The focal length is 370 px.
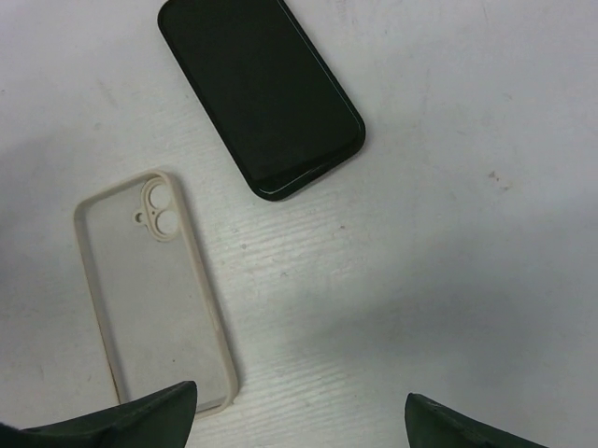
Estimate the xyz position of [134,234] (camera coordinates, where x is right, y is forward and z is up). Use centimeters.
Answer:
(-9.7, 21.8, -0.7)

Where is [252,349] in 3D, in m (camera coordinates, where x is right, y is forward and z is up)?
(-0.026, 0.216, -0.075)

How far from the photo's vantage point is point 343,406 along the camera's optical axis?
212 millimetres

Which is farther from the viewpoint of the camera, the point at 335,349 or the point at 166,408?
the point at 335,349

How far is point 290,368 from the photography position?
8.42 inches

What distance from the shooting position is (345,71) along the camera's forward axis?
18.9cm

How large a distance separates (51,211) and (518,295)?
27.3 cm

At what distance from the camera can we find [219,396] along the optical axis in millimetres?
223

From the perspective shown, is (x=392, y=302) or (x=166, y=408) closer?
(x=166, y=408)

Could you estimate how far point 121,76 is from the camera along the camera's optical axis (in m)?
0.207

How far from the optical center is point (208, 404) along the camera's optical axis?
22.5cm

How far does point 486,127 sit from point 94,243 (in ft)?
0.753

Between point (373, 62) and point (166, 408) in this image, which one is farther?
point (373, 62)

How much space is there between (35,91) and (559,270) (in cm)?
30.9

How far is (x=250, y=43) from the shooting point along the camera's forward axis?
7.30 inches

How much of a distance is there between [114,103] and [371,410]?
23.0 cm

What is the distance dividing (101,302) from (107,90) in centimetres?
12.8

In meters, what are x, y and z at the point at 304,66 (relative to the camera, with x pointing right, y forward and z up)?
(0.004, 0.184, 0.078)

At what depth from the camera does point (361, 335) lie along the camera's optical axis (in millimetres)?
205

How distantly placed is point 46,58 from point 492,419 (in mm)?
327

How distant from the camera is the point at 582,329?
18.7cm
